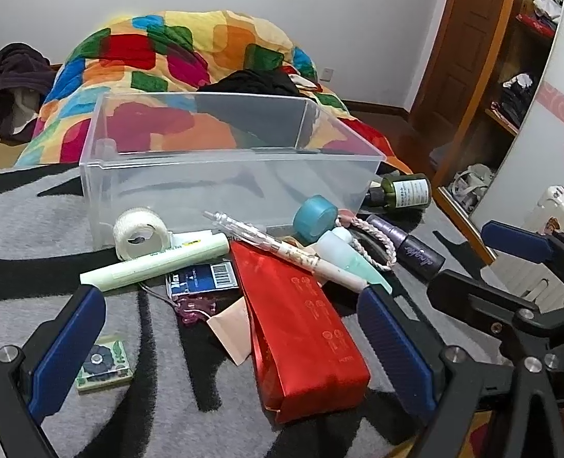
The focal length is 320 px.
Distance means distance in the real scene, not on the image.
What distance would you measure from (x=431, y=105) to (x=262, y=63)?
1.802m

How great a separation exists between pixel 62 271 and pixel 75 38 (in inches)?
67.88

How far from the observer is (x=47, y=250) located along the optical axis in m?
0.194

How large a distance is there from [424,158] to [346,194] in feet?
6.450

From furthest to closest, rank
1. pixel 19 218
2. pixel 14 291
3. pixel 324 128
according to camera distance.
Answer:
pixel 324 128 > pixel 19 218 > pixel 14 291

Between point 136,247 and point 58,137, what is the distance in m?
0.393

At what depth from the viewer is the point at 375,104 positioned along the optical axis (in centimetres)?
235.0

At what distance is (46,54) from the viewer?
116.8cm

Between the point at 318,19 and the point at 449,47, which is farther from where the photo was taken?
the point at 449,47

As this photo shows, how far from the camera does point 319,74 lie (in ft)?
6.531

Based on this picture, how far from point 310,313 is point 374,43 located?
7.548ft

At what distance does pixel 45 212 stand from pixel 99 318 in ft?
0.615

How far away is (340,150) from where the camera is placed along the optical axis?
1.110ft

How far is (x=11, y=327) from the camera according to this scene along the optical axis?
139mm

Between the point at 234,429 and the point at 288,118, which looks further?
the point at 288,118

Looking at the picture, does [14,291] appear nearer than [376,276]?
Yes

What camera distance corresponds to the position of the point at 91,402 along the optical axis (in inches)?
5.08

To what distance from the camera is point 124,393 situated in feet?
0.460

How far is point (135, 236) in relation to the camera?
0.195 meters

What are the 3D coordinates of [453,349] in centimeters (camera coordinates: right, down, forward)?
(4.9, 3.4, 7.4)

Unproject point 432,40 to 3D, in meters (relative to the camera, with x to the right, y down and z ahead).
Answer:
(1.250, -1.408, 1.964)

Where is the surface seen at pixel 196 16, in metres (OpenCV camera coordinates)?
(-0.241, -0.647, 0.782)

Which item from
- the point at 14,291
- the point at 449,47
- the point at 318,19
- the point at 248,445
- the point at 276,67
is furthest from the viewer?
the point at 449,47
